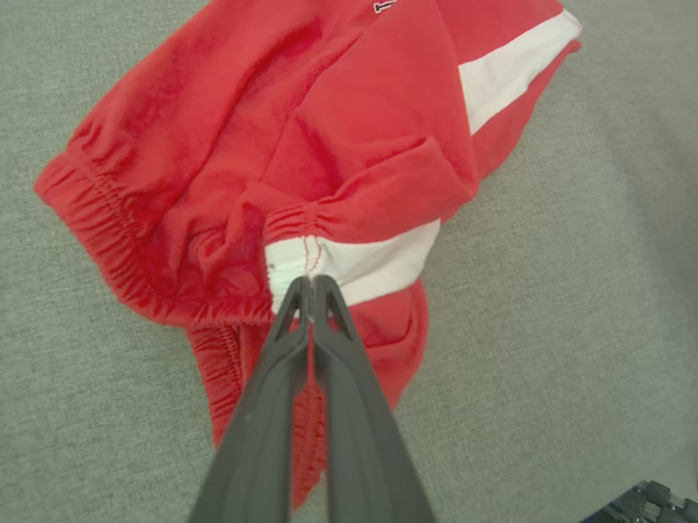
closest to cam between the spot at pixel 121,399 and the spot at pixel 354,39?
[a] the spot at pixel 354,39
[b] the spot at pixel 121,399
[b]
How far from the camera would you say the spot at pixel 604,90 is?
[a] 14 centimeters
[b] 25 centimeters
[b]
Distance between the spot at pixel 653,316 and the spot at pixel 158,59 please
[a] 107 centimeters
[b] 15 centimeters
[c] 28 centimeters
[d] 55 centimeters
[c]
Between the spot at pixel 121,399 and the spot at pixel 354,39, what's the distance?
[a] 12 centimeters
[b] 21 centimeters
[b]
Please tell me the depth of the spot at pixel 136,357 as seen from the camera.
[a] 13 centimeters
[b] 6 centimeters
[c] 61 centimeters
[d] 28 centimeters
[a]
